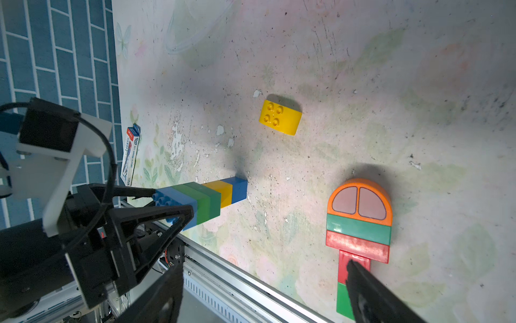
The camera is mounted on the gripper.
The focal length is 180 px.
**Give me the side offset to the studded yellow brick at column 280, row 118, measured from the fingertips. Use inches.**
1.0 inches to the right

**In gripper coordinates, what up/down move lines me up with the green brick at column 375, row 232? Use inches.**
2.0 inches down

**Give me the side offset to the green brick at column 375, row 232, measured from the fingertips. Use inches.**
4.6 inches to the right

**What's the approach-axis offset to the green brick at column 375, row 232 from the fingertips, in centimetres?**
around 7.6 centimetres

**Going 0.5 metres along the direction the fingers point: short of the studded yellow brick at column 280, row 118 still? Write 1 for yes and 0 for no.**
0

